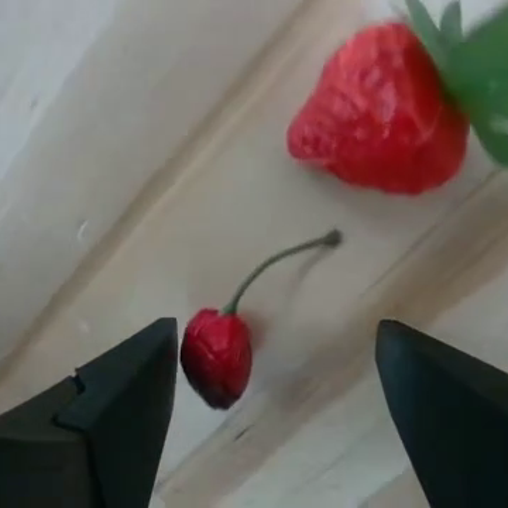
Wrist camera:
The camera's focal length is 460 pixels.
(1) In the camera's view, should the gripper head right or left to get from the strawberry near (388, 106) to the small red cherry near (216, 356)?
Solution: left
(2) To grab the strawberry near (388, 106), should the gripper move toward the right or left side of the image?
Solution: right
